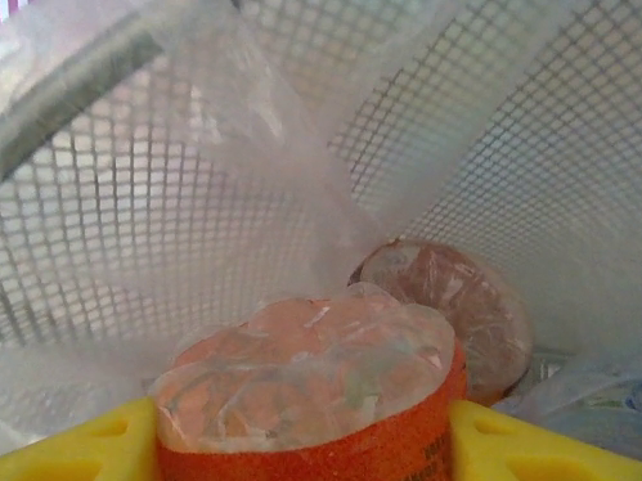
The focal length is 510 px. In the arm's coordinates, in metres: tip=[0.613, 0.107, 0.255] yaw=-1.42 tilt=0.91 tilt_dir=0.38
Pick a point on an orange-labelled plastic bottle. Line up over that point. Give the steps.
Orange-labelled plastic bottle: at (314, 432)
Going straight down, the gripper lands at: (303, 431)
Error right in the image ≈ 0.008 m
Error up in the image ≈ -0.001 m
Image right, in the arm's axes = (cos(yaw), sin(yaw)) = (cos(-1.42), sin(-1.42)) = (0.150, -0.989)
Image up, in the arm's axes = (-sin(yaw), cos(yaw)) = (0.989, 0.150)
Move = error right * image right + error up * image up = 0.008 * (0.150, -0.989) + (-0.001) * (0.989, 0.150) = (0.000, -0.008) m
Goal = tip + move = (0.613, 0.107) + (0.000, -0.008) = (0.613, 0.099) m
Distance to move = sqrt(0.000^2 + (-0.008)^2) = 0.008 m
Lined up before moving (within 0.02 m)? 0.008 < 0.02, so yes
